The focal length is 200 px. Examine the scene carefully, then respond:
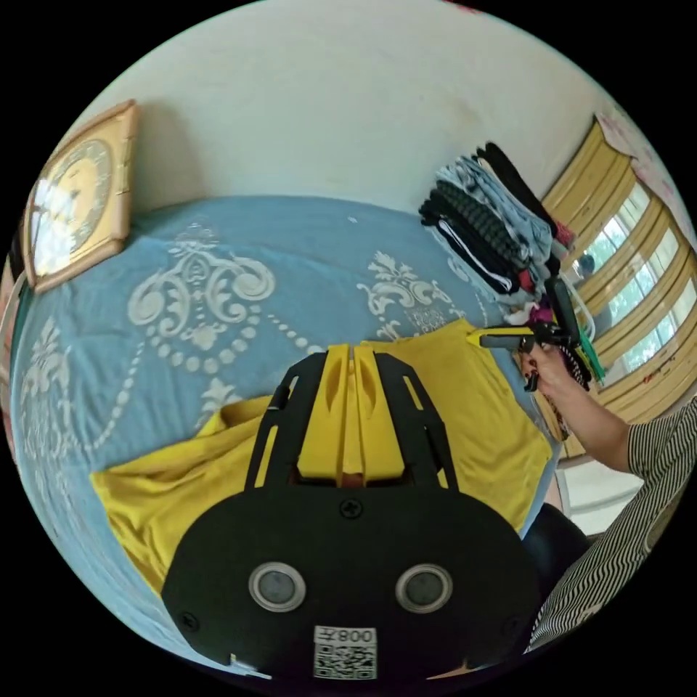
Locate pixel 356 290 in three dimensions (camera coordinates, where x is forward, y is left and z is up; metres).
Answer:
(0.374, -0.011, 0.120)

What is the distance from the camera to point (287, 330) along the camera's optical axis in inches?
11.33

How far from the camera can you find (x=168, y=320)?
0.745 feet

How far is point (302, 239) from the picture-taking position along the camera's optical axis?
1.292ft

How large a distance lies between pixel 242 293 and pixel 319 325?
137 mm

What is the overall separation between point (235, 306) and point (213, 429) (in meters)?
0.180

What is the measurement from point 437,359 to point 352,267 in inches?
9.80

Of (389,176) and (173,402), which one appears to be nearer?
(173,402)

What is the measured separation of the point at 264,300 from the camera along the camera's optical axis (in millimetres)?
297

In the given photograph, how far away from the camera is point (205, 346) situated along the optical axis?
0.234 meters

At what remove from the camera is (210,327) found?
0.813 ft

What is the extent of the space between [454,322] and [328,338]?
0.300 meters

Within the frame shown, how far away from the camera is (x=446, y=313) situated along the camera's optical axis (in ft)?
1.475

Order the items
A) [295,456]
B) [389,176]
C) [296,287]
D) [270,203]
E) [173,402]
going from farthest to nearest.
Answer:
[389,176], [270,203], [296,287], [173,402], [295,456]

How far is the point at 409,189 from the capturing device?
1.982 ft

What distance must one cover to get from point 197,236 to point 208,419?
1.209 feet

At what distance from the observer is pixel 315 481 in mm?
60

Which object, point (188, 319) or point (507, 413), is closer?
point (188, 319)

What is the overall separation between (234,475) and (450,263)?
759 millimetres

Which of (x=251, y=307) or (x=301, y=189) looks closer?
(x=251, y=307)

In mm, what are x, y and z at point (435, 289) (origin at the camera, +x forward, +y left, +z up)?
(480, -219, 164)

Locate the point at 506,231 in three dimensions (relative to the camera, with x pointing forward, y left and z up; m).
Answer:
(0.445, -0.477, 0.373)

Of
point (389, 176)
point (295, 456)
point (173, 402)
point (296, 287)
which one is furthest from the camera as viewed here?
point (389, 176)
